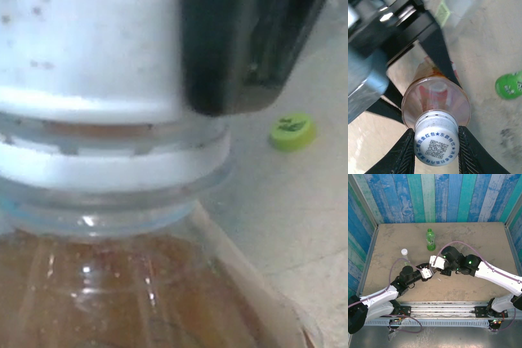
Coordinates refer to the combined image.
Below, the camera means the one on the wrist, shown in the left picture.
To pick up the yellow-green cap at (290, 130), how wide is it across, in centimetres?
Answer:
3.0 centimetres wide.
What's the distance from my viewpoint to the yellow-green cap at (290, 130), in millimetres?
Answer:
357 millimetres.
